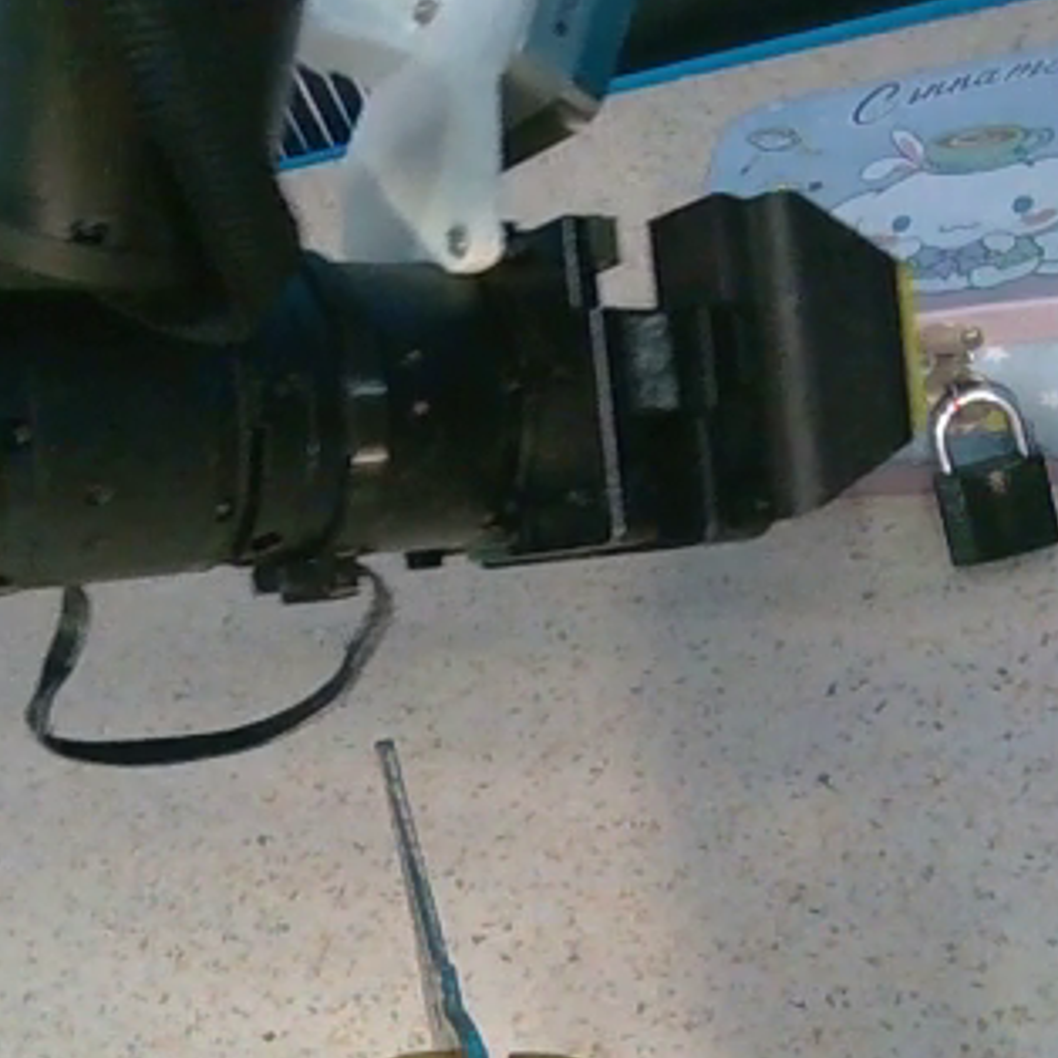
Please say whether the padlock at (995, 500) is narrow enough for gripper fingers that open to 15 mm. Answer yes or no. no
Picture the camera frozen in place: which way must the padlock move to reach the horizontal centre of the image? left
